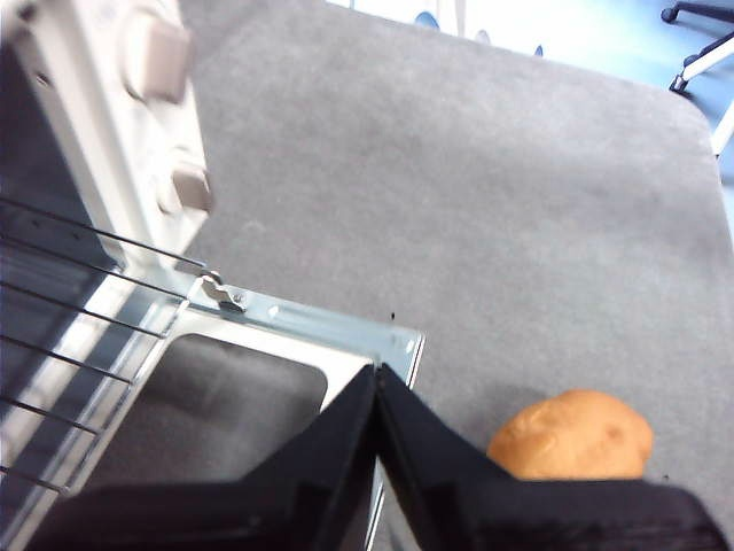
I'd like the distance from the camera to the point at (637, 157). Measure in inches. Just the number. 19.0
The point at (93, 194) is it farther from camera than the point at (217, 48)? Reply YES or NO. NO.
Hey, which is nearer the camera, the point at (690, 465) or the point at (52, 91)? point at (52, 91)
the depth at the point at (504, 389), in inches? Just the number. 12.8
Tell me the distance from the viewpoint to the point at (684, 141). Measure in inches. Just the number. 19.9
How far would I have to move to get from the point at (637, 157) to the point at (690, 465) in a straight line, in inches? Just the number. 11.2
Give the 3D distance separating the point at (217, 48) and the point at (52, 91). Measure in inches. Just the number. 13.3
